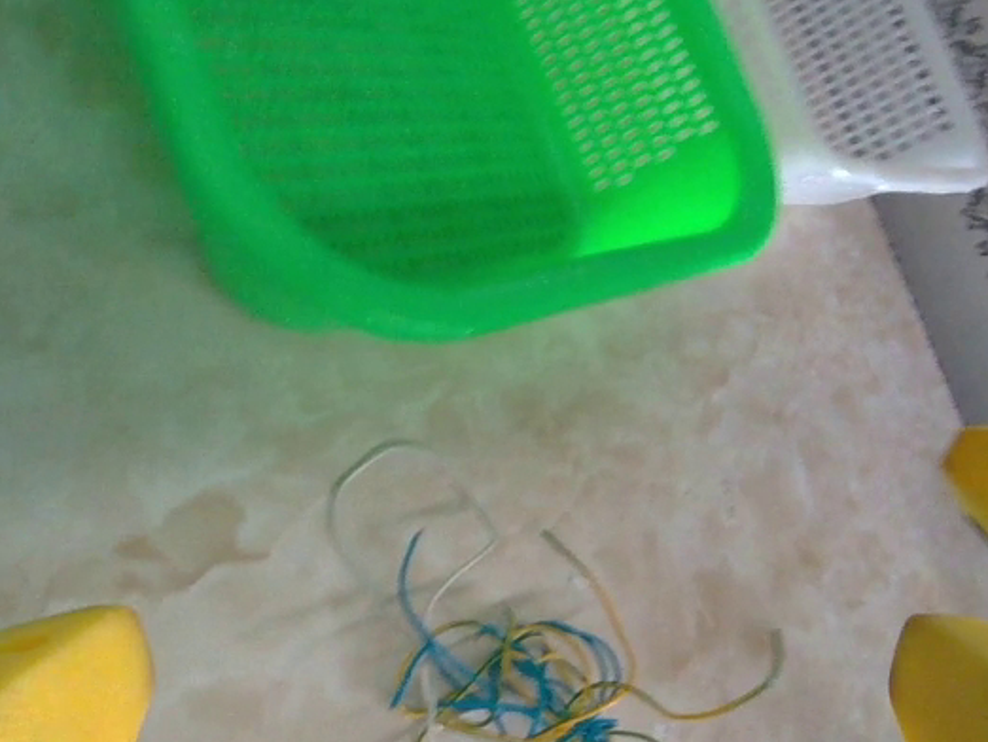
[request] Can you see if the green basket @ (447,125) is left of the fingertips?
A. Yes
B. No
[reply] A.
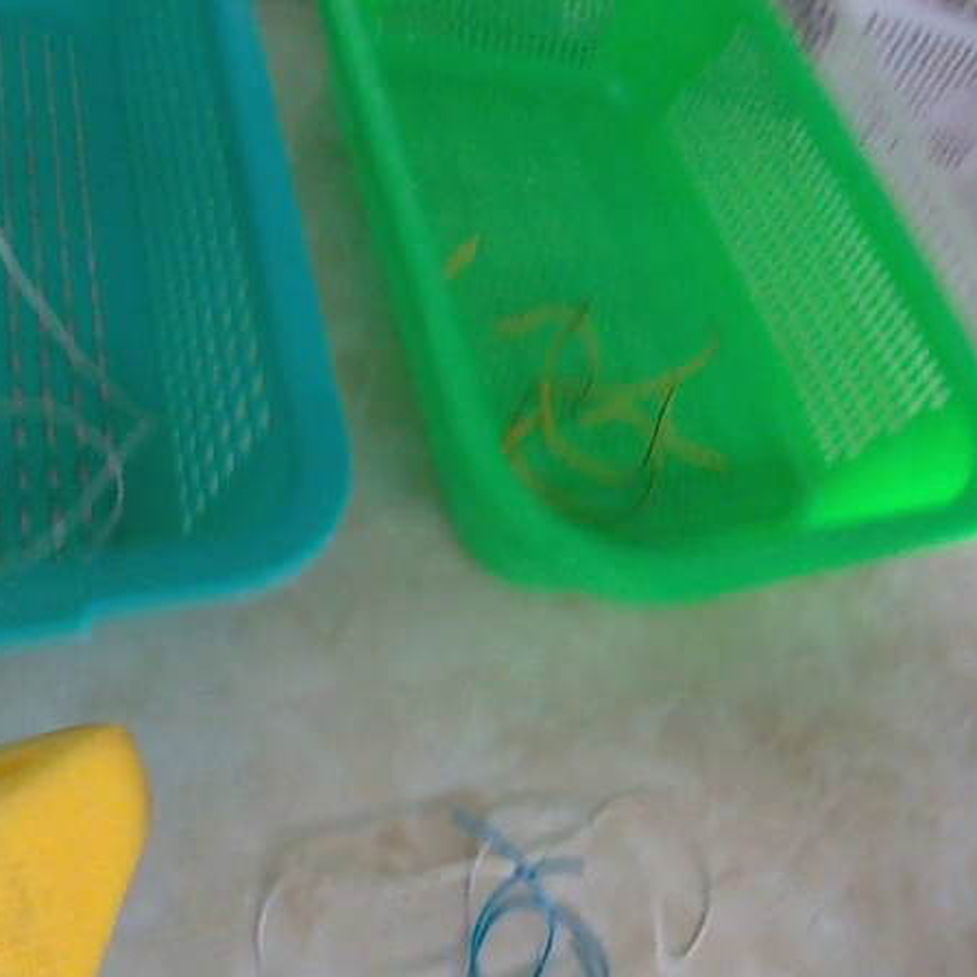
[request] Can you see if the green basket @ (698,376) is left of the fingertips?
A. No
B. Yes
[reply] A.
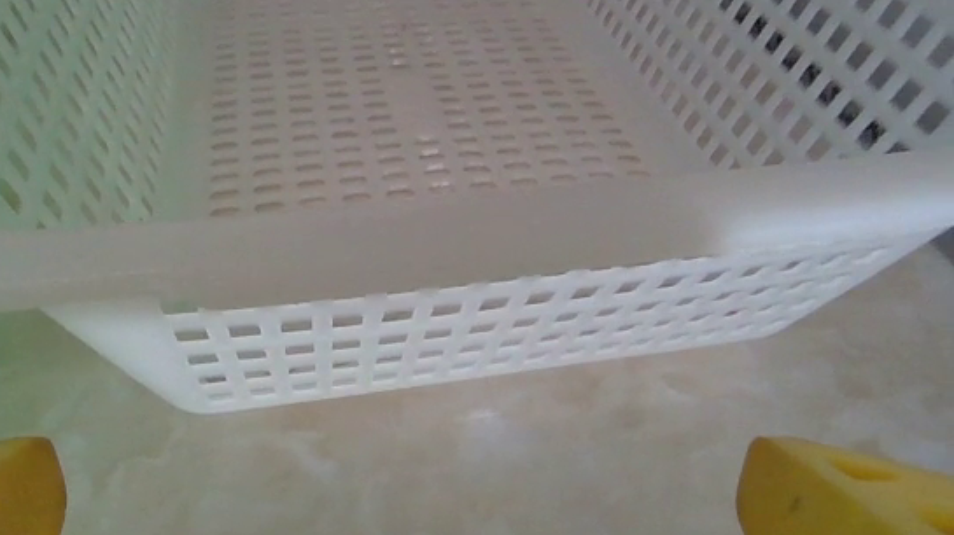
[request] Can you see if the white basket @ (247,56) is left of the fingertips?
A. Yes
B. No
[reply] A.
